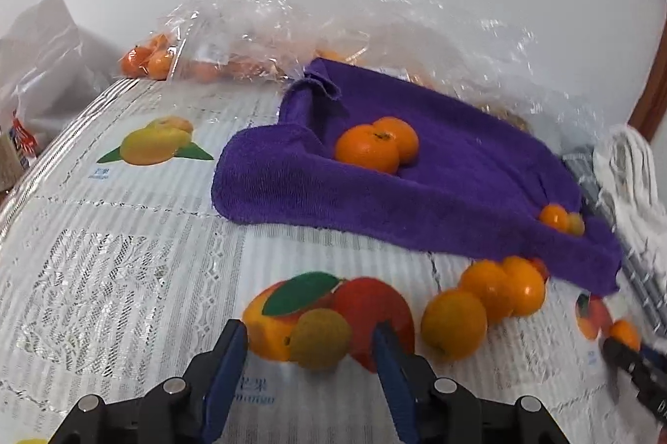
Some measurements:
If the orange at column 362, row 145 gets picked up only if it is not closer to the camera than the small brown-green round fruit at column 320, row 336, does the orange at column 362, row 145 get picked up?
Yes.
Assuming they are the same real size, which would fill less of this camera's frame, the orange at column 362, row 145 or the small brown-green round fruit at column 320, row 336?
The orange.
